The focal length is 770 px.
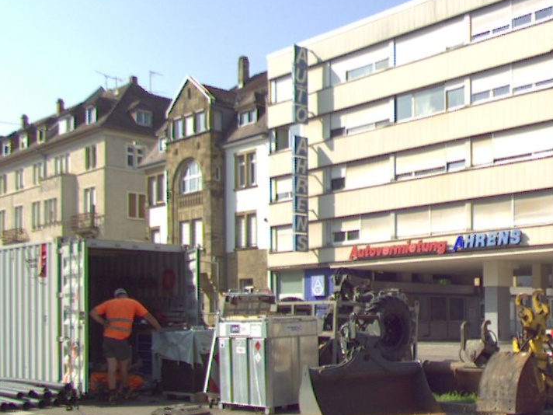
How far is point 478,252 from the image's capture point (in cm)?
3355

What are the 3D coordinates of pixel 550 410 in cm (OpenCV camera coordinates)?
(324, 234, 869)

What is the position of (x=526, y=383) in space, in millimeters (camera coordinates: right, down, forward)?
(2903, 1984, 8595)

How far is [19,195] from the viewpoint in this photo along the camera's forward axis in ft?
245

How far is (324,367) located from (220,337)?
1592mm

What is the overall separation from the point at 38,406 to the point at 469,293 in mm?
38245

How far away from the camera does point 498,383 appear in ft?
34.4

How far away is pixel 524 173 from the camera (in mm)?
31764

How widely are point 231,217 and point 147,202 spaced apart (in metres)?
10.4

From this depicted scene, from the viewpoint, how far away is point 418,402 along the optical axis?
394 inches

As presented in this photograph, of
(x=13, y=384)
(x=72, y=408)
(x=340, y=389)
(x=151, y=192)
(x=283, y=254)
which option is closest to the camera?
(x=340, y=389)

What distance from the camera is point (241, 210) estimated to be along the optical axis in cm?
4811

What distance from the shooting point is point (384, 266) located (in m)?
37.8

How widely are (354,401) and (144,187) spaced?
183ft

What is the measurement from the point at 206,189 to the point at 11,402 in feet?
121

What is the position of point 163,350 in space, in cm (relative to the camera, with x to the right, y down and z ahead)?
(-173, 219, 1262)

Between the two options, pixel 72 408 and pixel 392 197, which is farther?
pixel 392 197

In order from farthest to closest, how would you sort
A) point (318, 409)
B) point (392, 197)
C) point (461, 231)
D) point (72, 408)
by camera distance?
point (392, 197), point (461, 231), point (72, 408), point (318, 409)

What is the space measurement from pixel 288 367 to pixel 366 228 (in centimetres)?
2928

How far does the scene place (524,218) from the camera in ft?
104

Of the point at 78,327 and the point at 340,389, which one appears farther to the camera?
the point at 78,327

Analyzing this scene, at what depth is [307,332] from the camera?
1093 cm

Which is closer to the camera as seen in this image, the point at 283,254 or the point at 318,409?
the point at 318,409
